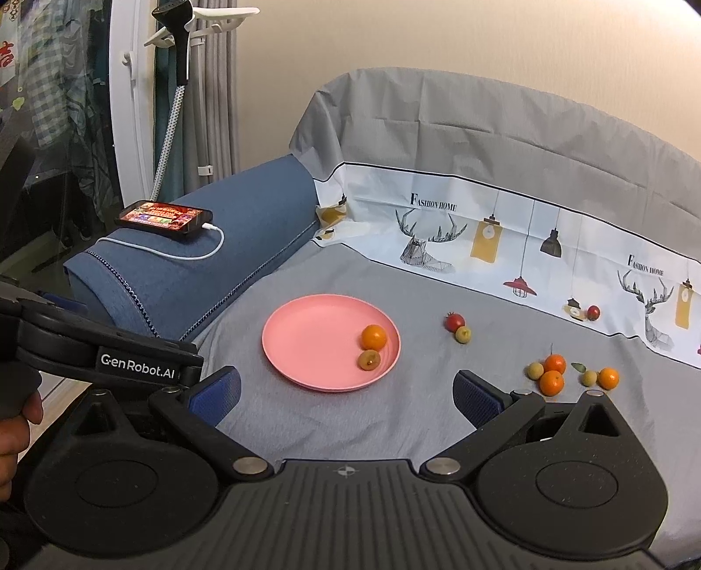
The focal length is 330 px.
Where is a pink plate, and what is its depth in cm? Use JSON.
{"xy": [306, 341], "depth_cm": 48.0}
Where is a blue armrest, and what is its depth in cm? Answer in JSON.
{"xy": [193, 272], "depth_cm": 41.7}
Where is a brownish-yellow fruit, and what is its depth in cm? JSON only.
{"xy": [369, 360], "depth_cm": 43.6}
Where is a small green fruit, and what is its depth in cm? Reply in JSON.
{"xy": [463, 334], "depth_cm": 50.9}
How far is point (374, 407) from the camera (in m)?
0.397
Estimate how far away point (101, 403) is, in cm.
7.1
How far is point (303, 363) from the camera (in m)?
0.444
